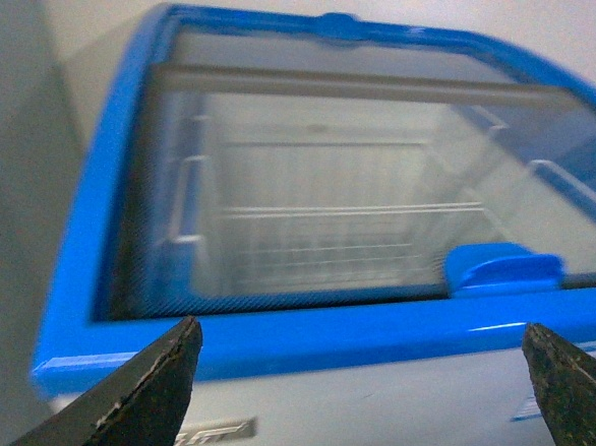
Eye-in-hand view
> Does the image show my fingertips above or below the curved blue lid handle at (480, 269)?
below
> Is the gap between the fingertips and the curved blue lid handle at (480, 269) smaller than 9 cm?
nope
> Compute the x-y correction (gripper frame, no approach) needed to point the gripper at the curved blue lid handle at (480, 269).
8.8 cm to the right and 6.8 cm down
